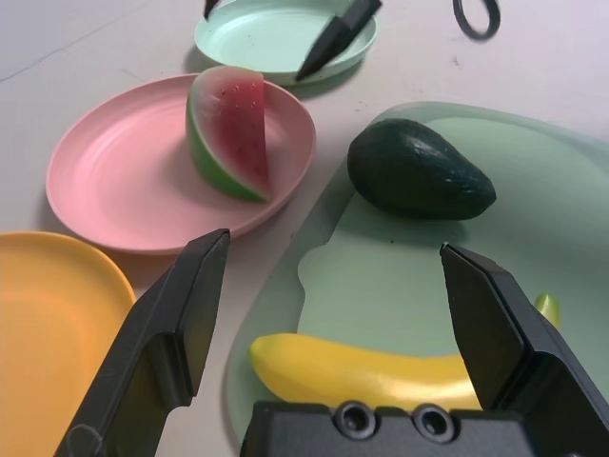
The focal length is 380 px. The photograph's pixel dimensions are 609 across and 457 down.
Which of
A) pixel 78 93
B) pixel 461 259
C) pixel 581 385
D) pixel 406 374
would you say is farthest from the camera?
pixel 78 93

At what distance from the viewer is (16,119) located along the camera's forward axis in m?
0.36

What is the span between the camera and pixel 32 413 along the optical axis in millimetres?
196

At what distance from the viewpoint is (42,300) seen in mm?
235

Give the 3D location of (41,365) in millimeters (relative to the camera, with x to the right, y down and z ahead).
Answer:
(-150, 77, 212)

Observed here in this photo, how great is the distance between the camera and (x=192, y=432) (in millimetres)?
189

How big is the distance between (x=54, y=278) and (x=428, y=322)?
23.5cm

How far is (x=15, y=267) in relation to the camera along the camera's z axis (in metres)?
0.24

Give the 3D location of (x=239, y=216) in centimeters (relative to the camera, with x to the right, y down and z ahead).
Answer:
(-4.6, -1.0, 26.8)

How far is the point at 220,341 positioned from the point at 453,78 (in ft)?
1.11

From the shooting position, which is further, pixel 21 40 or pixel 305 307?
pixel 21 40

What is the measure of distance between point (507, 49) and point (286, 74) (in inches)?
9.98

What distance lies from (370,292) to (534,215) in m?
0.13

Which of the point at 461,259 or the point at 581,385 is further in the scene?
the point at 461,259

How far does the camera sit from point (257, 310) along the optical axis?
22.9 centimetres

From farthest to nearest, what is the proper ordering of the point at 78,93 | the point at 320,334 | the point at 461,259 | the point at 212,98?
the point at 78,93
the point at 212,98
the point at 320,334
the point at 461,259

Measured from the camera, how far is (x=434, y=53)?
1.344 ft

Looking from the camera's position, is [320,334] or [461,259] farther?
[320,334]

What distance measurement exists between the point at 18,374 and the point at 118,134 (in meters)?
0.20

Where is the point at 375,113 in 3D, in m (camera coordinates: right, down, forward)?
(0.066, -0.108, 0.348)

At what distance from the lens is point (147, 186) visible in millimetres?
292

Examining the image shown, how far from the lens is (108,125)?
32.4cm

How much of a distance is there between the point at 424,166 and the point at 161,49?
35.6cm
